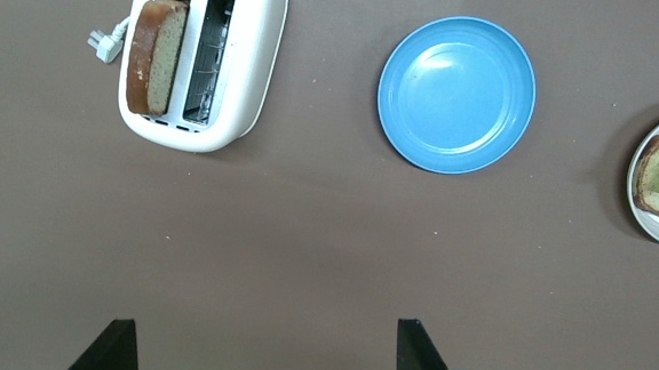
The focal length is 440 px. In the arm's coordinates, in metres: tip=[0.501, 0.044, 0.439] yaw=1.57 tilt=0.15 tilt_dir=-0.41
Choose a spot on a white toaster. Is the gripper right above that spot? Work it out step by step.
White toaster: at (255, 18)
Where the gripper would land: (308, 134)
Error right in the picture ≈ -0.044 m
Error up in the picture ≈ 0.137 m
Picture right, in the arm's axes = (cos(yaw), sin(yaw)) = (cos(1.57), sin(1.57)) = (0.001, 1.000)
Picture up, in the arm's axes = (-sin(yaw), cos(yaw)) = (-1.000, 0.001)
Move = error right × picture right + error up × picture up = -0.044 × (0.001, 1.000) + 0.137 × (-1.000, 0.001) = (-0.137, -0.044) m
Goal = tip + move = (0.501, 0.044) + (-0.137, -0.044) = (0.364, 0.000) m
Distance to move = √((-0.137)² + (-0.044)²) = 0.144 m
Lined up (within 0.02 m)? 0.144 ≥ 0.02, so no
